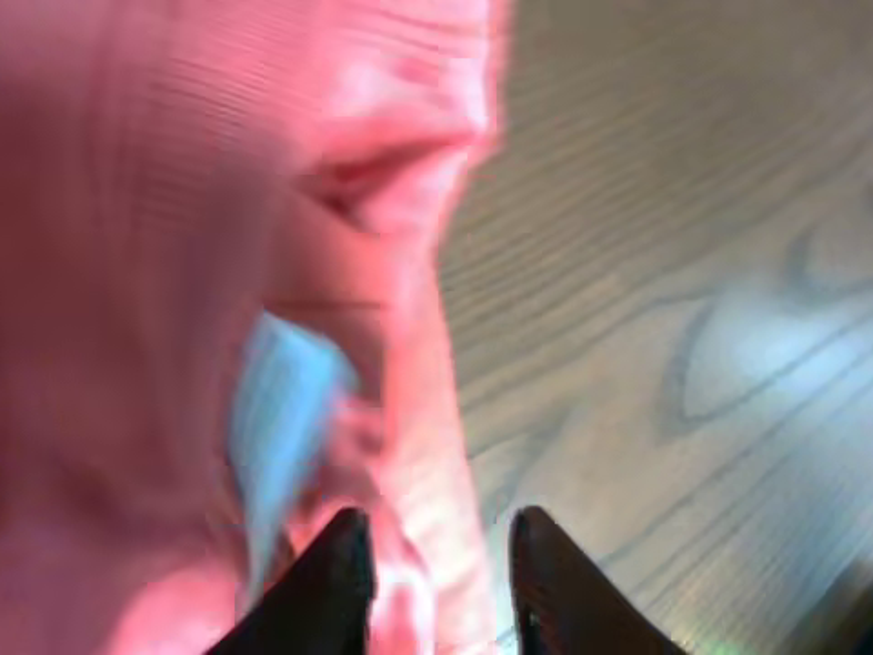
Q: Where do I need to move, side to side and up and down, to be pointing at the red cloth seen at 95,273?
A: Left: 3.3 inches, up: 0.8 inches.
Q: If I'm looking through this camera, how far away is the red cloth seen at 95,273?
A: 5.7 inches.
